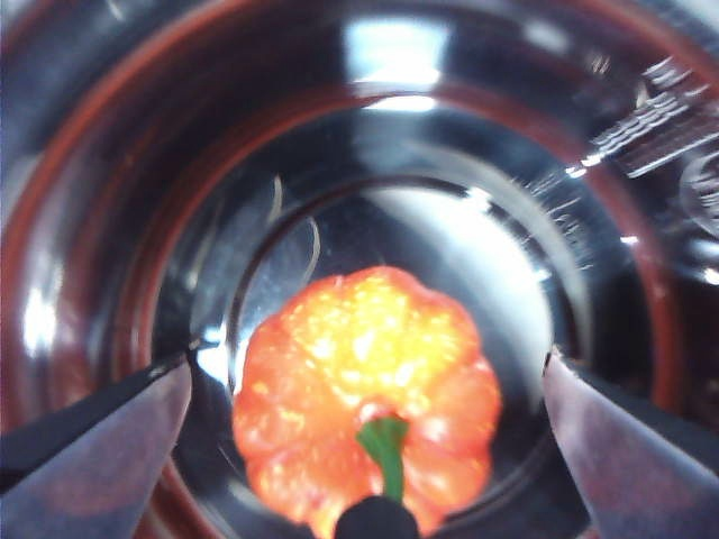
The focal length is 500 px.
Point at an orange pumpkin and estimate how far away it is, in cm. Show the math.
Position in the image: (366, 382)
Opposite edges: (234, 409), (498, 393)
Size in the image = √((498 - 234)² + (409 - 393)²) = 264 px
True size ≈ 7.2 cm
Depth = focal length · true size / size in the image = 500 · 7.2 / 264 = 13.6 cm
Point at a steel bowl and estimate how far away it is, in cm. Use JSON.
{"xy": [472, 134], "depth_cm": 19.1}
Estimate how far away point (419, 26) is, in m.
0.151
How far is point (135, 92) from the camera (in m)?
0.132
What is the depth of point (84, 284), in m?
0.144
